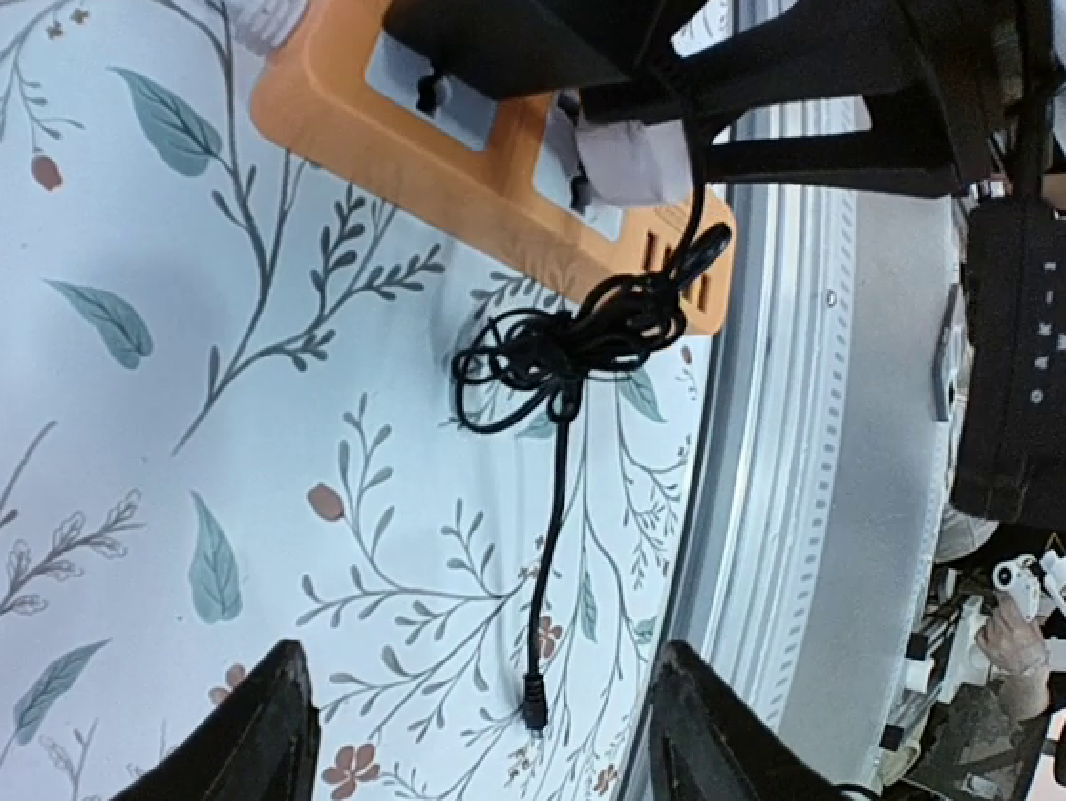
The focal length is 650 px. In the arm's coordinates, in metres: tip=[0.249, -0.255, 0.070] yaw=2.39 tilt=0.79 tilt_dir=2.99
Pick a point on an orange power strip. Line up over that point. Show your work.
Orange power strip: pixel (316, 102)
Going straight down, the gripper lands at: (293, 551)
Error right in the picture ≈ -0.004 m
Error up in the picture ≈ 0.100 m
Picture right, in the arm's axes = (cos(yaw), sin(yaw)) = (cos(2.39), sin(2.39)) = (-0.731, 0.683)
Picture up, in the arm's axes = (-sin(yaw), cos(yaw)) = (-0.683, -0.731)
Move = error right × picture right + error up × picture up = -0.004 × (-0.731, 0.683) + 0.100 × (-0.683, -0.731) = (-0.065, -0.076) m
Goal = tip + move = (0.249, -0.255) + (-0.065, -0.076) = (0.184, -0.331) m
Distance to move = √((-0.065)² + (-0.076)²) = 0.100 m
Lined up before the move (within 0.02 m)? 0.100 ≥ 0.02, so no
